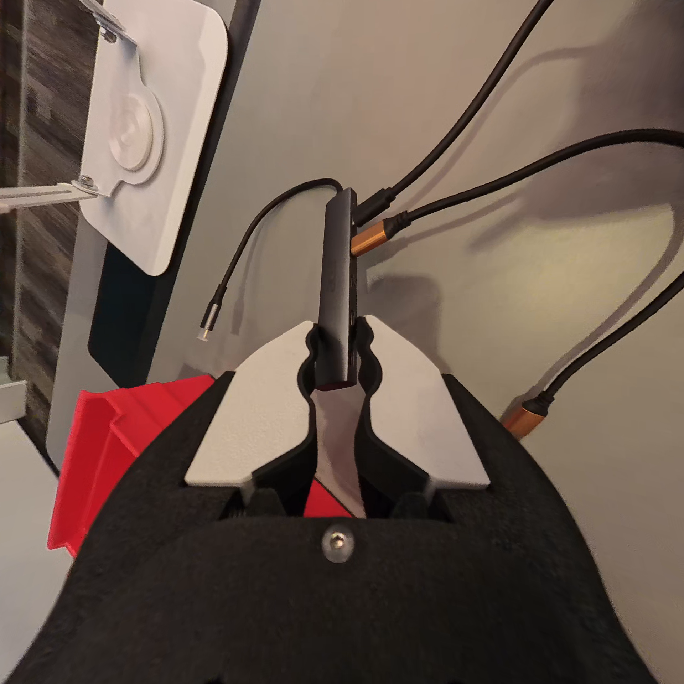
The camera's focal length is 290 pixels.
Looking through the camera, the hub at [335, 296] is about 142 mm away.
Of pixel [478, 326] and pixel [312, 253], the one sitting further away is pixel [312, 253].
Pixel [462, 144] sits 168 mm from the camera.
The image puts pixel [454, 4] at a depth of 158 mm.
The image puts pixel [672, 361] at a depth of 144 mm.
